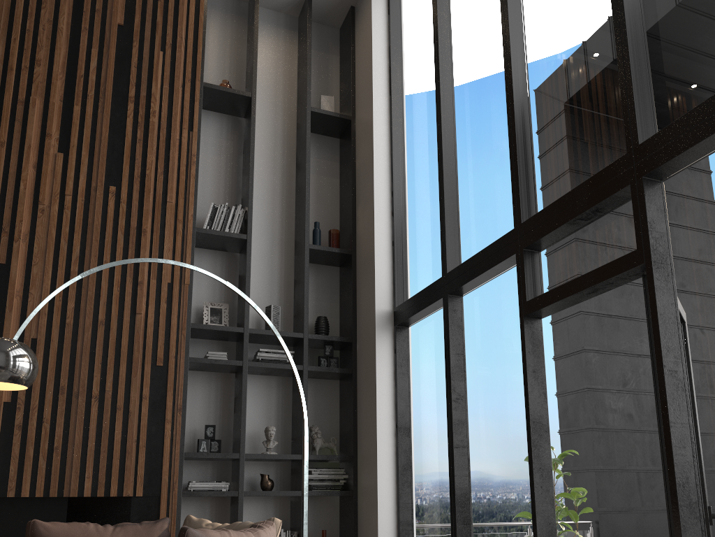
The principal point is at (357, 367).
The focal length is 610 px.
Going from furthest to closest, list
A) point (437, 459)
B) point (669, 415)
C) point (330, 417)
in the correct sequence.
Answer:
1. point (330, 417)
2. point (437, 459)
3. point (669, 415)

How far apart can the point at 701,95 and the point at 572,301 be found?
41.0 inches

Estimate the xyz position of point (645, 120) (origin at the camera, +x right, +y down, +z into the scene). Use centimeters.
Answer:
(130, -111, 275)

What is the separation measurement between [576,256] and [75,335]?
3412 mm

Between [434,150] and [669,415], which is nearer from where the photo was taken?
[669,415]

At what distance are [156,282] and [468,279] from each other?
7.78 ft

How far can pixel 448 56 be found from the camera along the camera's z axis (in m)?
4.65

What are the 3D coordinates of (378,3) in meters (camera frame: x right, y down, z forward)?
(0.19, -3.36, 5.64)

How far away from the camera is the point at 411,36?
538 cm

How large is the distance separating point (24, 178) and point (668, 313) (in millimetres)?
4322

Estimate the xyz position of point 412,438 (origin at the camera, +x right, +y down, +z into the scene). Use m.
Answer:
(0.43, 0.56, 4.83)

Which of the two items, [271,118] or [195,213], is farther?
[271,118]

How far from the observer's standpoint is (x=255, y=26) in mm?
5604

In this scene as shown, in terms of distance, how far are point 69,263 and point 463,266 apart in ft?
9.34

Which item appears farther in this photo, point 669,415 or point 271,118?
point 271,118

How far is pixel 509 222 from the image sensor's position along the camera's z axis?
12.4 feet

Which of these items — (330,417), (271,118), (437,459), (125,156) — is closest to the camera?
(437,459)

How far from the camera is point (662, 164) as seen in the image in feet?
8.46

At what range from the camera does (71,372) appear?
4.34 metres

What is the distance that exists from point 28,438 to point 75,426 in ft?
0.99

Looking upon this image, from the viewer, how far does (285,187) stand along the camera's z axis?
578 cm

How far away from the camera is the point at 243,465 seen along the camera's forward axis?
4.80 m

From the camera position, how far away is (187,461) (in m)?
4.98
